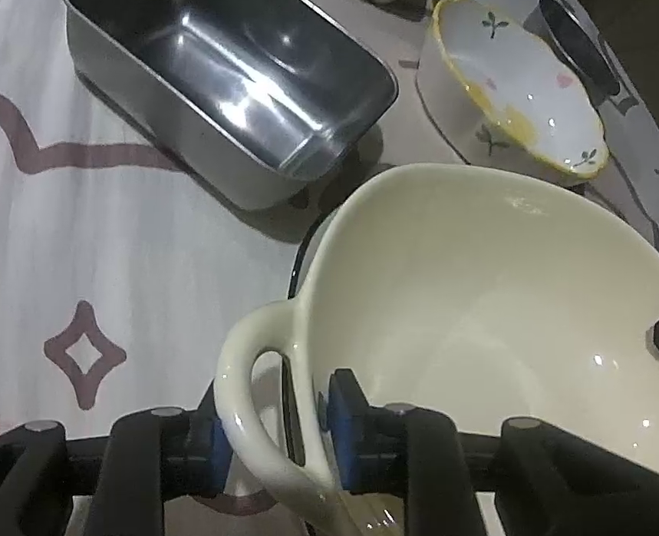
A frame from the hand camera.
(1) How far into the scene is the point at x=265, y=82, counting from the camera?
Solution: about 11.1 inches
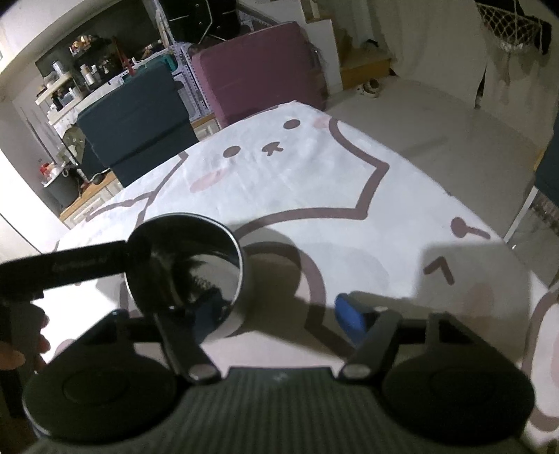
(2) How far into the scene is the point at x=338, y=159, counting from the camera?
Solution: about 10.1 inches
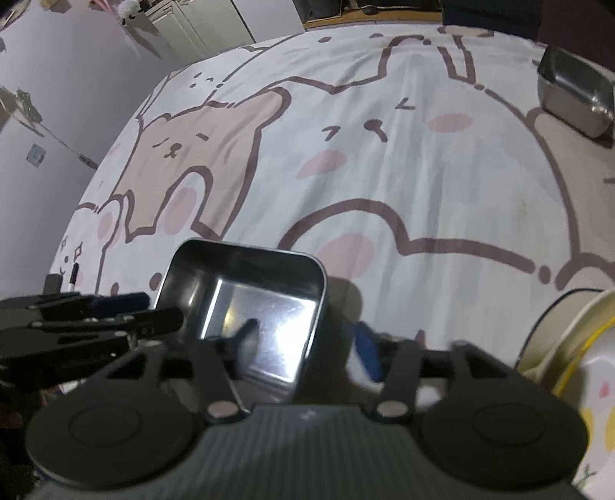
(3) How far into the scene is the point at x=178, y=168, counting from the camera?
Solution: about 13.5 inches
